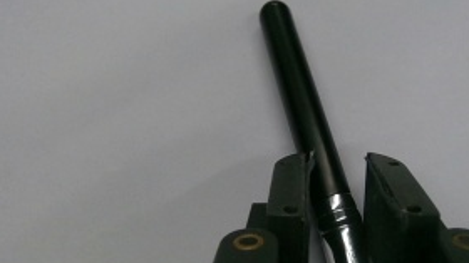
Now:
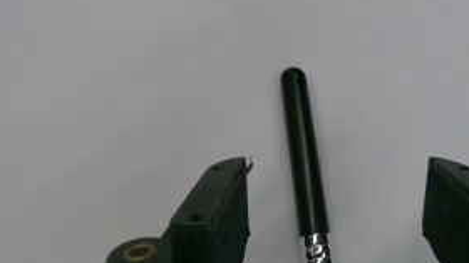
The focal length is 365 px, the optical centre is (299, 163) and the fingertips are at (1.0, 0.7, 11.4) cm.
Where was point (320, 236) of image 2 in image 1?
[343, 197]
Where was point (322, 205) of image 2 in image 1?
[336, 159]
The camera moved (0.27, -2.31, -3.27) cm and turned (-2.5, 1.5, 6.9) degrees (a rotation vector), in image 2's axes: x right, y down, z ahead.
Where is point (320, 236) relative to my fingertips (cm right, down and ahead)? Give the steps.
Match in image 1: (343, 197)
Lens distortion: small
With the camera's turn undone = (343, 197) rotated by (2.5, -1.5, -6.9) degrees = (336, 176)
Parallax in y = 176 − 236 = -60 px
Pixels from centre = 176 − 163 = 13 px
Depth = (focal length × move down − pixels from centre × move ahead) / parallax = (365 × (-2.31) − 13 × (-3.27)) / (-60) = (-843.15 − (-42.51)) / (-60) = -800.64 / (-60) = 13.3 cm
Right of the camera = (x − centre x) × depth / focal length = (320 − 299) × 13.3 / 365 = 0.8 cm
Down from the camera = (y − centre y) × depth / focal length = (236 − 163) × 13.3 / 365 = 2.7 cm
Offset = (right, down, depth) − fingertips = (0.8, 2.7, 13.3) − (1.0, 0.7, 11.4) = (-0.2, 2.0, 1.9) cm
If I closed now, would that point be between the fingertips? no
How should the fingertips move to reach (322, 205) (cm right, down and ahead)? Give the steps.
Match in image 1: (336, 159)
Lens distortion: small
With the camera's turn undone = (336, 159) rotated by (2.5, -1.5, -6.9) degrees = (325, 139)
Parallax in y = 139 − 205 = -66 px
Pixels from centre = 139 − 163 = -24 px
Depth = (focal length × move down − pixels from centre × move ahead) / parallax = (365 × (-2.31) − (-24) × (-3.27)) / (-66) = (-843.15 − 78.48) / (-66) = -921.63 / (-66) = 14.0 cm
Right of the camera = (x − centre x) × depth / focal length = (322 − 299) × 14.0 / 365 = 0.9 cm
Down from the camera = (y − centre y) × depth / focal length = (205 − 163) × 14.0 / 365 = 1.6 cm
Offset = (right, down, depth) − fingertips = (0.9, 1.6, 14.0) − (1.0, 0.7, 11.4) = (-0.1, 0.9, 2.6) cm
If I closed now, would that point be between the fingertips? no
